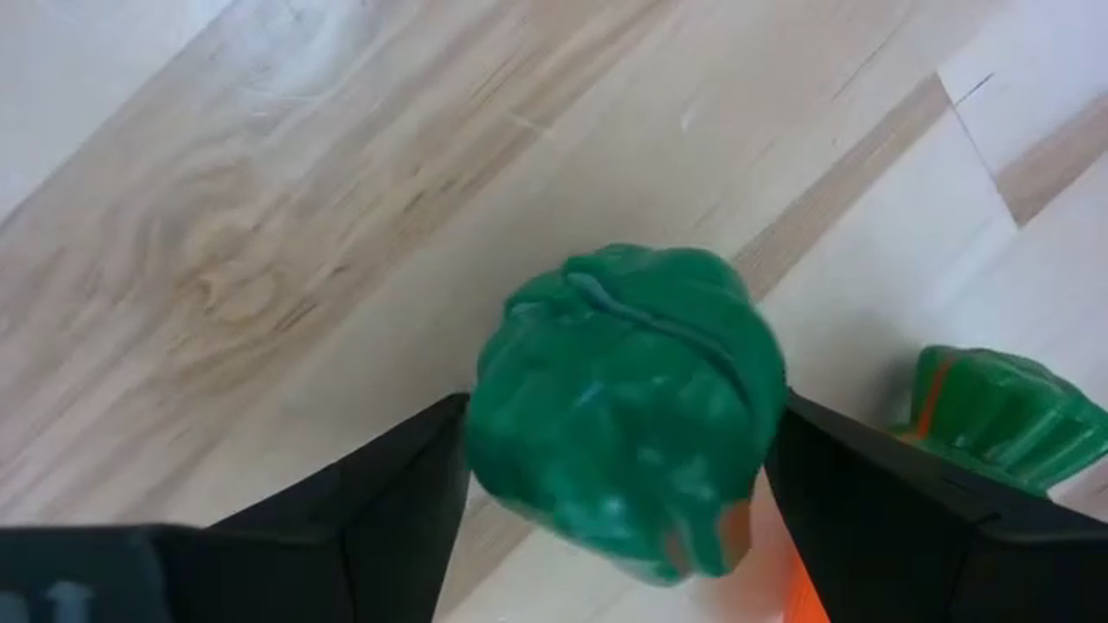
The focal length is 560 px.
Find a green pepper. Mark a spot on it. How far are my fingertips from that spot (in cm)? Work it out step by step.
Where the fingertips would meet: at (611, 416), depth ≈ 11.0 cm
Green pepper: at (629, 404), depth ≈ 7.9 cm
Forward = object depth - fingertip depth = 7.9 - 11.0 = -3.1 cm
Right of the fingertips ≈ 0.0 cm
Down from the fingertips ≈ -0.7 cm
Straight-line distance = √(forward² + right² + down²) = √((-3.1)² + 0.0² + (-0.7)²) = 3.2 cm
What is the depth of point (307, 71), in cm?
9.1
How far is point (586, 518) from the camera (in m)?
0.079
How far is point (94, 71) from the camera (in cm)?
8.5
